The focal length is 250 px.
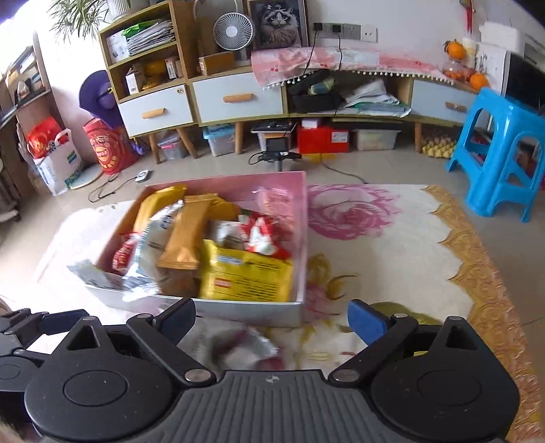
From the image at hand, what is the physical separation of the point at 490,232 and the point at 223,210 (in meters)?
0.950

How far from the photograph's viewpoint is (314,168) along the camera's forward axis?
39.99 inches

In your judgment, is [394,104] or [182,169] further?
[182,169]

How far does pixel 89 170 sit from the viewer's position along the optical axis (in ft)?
4.398

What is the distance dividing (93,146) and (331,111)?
4.234 feet

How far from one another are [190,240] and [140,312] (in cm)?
11.1

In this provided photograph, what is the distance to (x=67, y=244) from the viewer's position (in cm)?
36.4

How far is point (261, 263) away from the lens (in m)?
0.232

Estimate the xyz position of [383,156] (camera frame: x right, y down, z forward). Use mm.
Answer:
(506, -391, 1049)

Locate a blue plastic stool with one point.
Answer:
[500, 150]

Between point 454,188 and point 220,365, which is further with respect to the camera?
point 454,188

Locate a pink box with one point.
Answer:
[298, 209]

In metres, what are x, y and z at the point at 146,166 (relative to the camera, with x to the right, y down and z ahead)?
(-0.690, -0.401, 1.210)

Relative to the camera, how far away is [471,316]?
0.206m

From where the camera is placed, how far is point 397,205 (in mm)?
339

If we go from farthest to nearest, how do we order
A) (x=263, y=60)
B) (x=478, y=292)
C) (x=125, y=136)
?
(x=125, y=136) → (x=263, y=60) → (x=478, y=292)

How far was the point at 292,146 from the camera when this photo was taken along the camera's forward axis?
43.51 inches

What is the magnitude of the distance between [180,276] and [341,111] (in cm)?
97.5

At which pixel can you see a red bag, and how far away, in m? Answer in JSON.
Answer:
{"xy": [105, 146], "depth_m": 1.120}

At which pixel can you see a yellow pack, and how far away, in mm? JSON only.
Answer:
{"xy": [245, 276], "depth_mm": 226}

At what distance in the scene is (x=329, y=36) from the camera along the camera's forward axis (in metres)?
0.885
